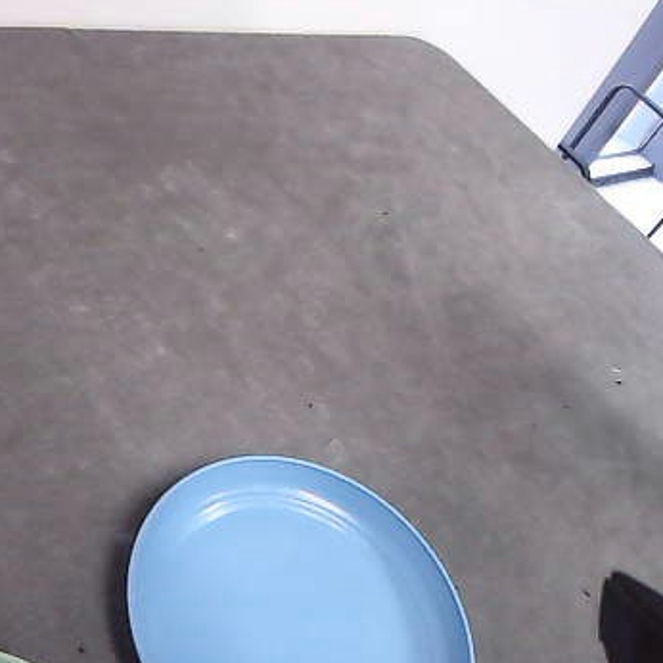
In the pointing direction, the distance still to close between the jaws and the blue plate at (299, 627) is 29 centimetres.
